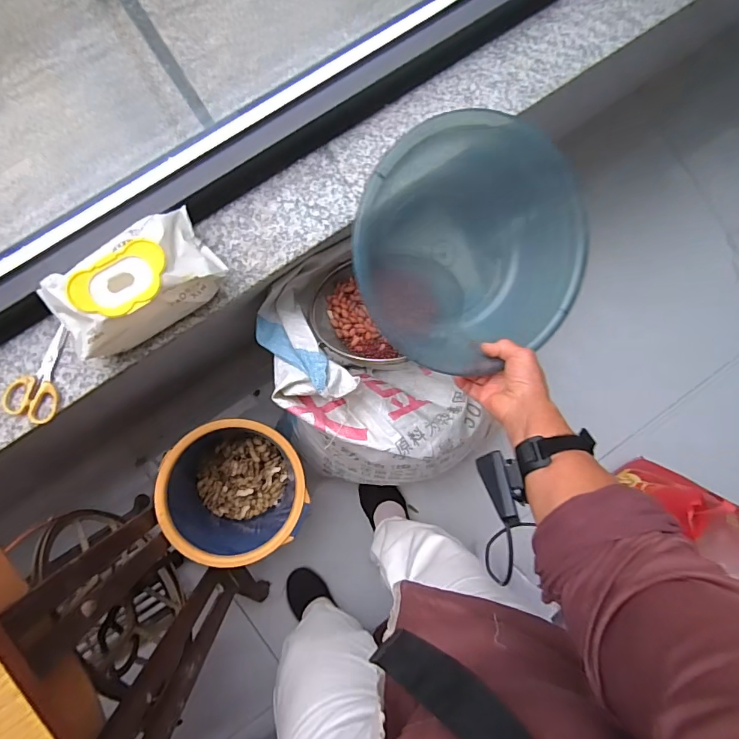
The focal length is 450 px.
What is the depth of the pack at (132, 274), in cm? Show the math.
Opposite edges: (67, 331), (207, 246)
True size ≈ 19.8 cm
Apparent size = √((207 - 67)² + (331 - 246)²) = 164 px
Distance from the camera = focal length × true size / apparent size = 450 × 19.8 / 164 = 54.3 cm
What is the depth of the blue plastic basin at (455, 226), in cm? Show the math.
Opposite edges: (469, 108), (469, 375)
True size ≈ 33.8 cm
Apparent size = 375 - 108 = 267 px
Distance from the camera = focal length × true size / apparent size = 450 × 33.8 / 267 = 57.0 cm
